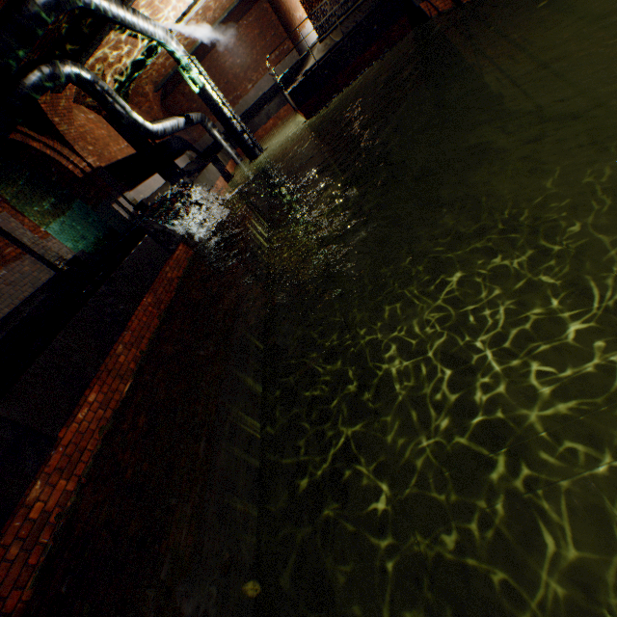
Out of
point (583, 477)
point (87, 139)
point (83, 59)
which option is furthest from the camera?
point (87, 139)

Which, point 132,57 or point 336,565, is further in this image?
point 132,57

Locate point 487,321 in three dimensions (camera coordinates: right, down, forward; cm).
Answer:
(379, 28, 654)

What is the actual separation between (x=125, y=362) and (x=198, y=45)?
19.1 meters

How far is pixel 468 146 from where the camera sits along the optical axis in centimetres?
1070

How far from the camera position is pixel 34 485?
3279 millimetres

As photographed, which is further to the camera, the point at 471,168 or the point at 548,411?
the point at 471,168

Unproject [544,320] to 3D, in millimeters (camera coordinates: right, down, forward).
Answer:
(4447, 227, 5820)

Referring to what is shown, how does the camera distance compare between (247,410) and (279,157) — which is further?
(279,157)

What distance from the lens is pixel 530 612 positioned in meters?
3.67

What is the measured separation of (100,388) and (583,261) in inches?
340

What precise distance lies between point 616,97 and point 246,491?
34.8 ft

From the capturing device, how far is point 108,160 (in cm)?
1197

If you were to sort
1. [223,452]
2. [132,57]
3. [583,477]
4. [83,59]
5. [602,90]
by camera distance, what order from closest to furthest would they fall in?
[583,477], [223,452], [602,90], [83,59], [132,57]

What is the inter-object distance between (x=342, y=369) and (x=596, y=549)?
197 inches

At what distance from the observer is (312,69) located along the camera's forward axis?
39.5ft

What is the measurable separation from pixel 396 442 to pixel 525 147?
8.62 metres

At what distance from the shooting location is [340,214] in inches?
544

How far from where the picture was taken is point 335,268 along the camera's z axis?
458 inches

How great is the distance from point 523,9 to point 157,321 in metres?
10.5

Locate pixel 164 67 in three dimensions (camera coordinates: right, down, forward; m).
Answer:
(-7.66, -12.78, 16.39)

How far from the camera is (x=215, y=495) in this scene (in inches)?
199

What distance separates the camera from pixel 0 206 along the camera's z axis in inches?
279
